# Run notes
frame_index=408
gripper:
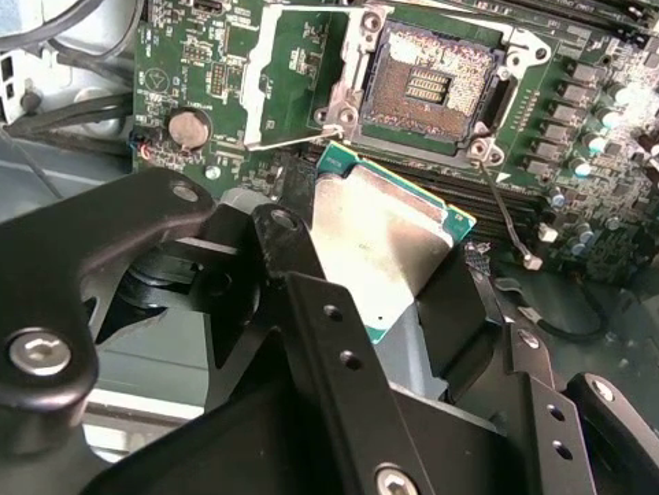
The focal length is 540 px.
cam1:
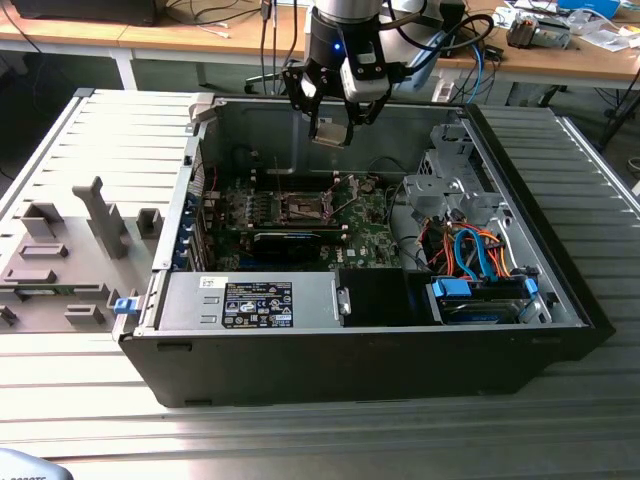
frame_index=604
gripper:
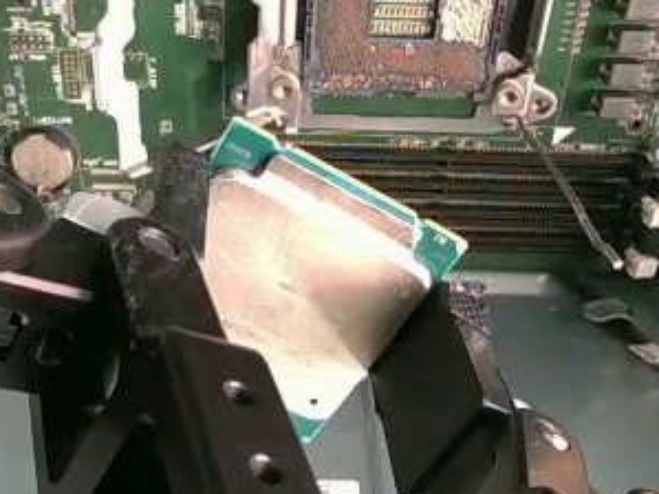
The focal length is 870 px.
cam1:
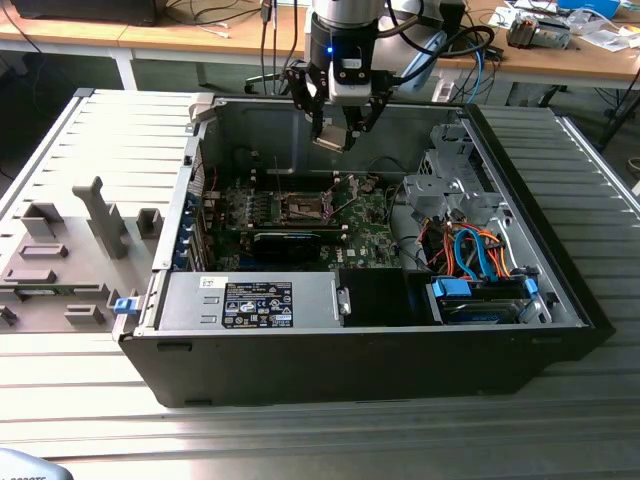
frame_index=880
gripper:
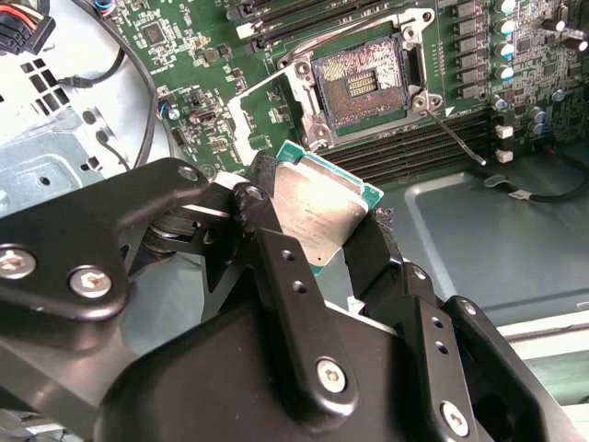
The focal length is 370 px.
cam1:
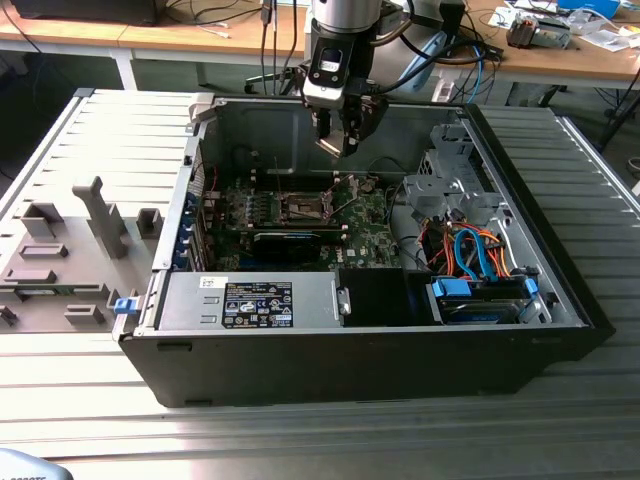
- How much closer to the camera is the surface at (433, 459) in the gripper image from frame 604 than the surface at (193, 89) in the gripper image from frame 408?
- 15.1 cm.
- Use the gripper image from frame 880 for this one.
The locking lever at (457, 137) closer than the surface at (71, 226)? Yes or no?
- No.
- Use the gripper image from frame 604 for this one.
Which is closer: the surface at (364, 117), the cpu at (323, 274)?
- The cpu at (323, 274).
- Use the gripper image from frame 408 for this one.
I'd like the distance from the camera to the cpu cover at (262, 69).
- 26.8 cm.
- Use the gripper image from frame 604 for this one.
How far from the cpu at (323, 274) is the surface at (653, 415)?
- 16.2 cm.
